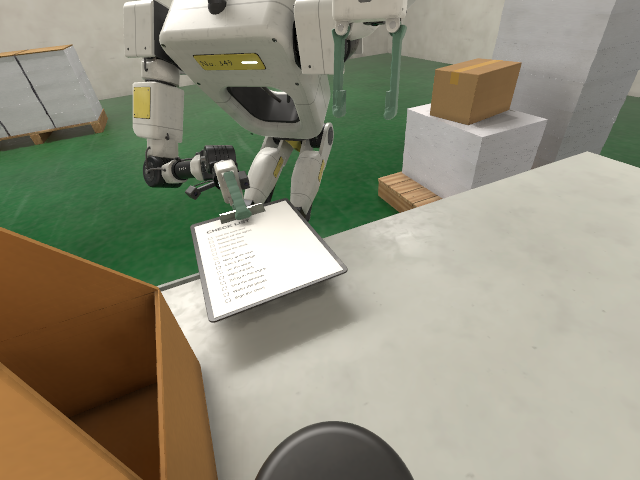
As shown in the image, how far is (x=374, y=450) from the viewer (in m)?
0.131

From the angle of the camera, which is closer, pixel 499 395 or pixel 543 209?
pixel 499 395

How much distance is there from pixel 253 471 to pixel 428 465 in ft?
0.629

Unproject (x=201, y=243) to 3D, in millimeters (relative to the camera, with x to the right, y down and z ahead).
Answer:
(-235, 7, 639)

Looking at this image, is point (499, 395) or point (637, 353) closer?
point (499, 395)

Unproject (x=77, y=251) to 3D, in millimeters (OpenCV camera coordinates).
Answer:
(-1534, 73, 2035)

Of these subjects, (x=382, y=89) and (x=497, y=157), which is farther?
(x=382, y=89)

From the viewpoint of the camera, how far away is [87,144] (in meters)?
3.714

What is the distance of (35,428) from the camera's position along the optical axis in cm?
12.9

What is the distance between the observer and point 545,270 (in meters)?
0.562

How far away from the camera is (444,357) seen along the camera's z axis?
0.447 m

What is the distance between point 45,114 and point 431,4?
6171 mm

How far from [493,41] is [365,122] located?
3009mm

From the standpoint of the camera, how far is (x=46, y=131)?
3817mm

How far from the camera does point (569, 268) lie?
562 mm

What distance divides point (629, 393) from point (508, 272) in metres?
0.222

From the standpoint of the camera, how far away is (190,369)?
39.4 cm

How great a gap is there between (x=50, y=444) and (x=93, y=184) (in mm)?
3323

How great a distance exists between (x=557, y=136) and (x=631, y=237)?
1535mm

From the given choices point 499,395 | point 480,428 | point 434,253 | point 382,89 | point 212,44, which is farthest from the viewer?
point 382,89

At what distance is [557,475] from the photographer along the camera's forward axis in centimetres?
33.3

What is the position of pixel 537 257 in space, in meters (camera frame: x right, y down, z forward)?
(0.399, 0.032, 0.589)

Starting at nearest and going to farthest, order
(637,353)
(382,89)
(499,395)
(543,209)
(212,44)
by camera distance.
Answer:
(499,395) → (637,353) → (543,209) → (212,44) → (382,89)
